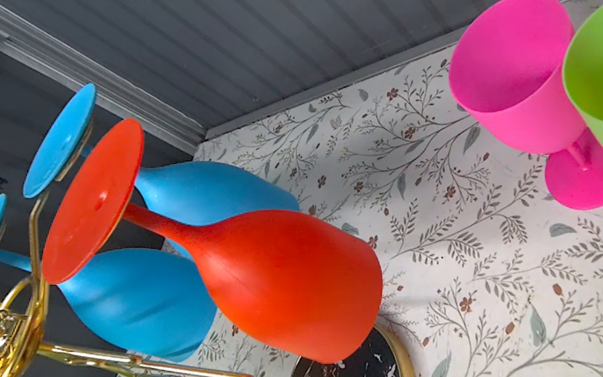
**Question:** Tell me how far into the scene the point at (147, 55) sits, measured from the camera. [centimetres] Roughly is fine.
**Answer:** About 85 cm.

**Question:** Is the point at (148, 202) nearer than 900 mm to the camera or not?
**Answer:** Yes.

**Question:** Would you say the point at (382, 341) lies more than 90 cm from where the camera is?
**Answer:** No.

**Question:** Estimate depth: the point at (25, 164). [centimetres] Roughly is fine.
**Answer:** About 85 cm.

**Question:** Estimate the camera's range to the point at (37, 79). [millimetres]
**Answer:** About 878 mm.

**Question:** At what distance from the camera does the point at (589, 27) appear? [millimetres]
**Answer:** About 229 mm.

